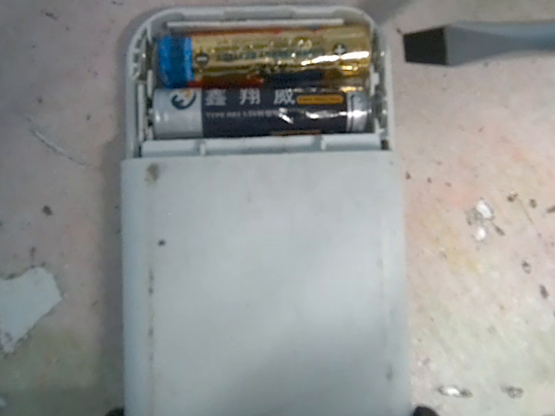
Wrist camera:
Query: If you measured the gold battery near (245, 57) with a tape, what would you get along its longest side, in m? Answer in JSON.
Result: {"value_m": 0.045}
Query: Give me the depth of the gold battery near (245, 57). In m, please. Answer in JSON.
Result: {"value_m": 0.097}
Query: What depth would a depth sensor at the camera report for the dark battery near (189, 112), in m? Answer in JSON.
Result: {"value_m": 0.096}
